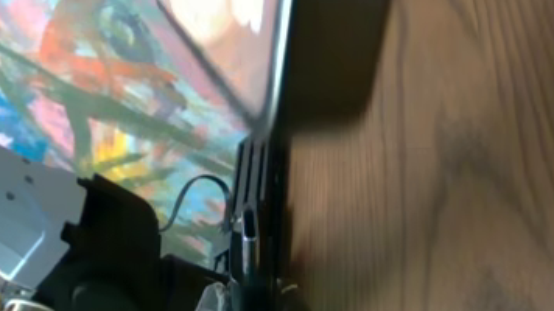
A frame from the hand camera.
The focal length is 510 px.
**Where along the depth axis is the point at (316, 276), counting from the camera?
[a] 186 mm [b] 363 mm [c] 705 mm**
b

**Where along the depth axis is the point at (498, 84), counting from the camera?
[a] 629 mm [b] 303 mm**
b

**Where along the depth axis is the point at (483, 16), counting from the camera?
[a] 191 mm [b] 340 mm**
b

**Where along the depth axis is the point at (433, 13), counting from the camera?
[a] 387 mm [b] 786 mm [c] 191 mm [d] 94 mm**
a

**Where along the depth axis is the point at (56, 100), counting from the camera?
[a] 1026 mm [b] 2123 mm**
a

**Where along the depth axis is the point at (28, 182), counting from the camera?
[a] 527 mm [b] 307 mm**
b

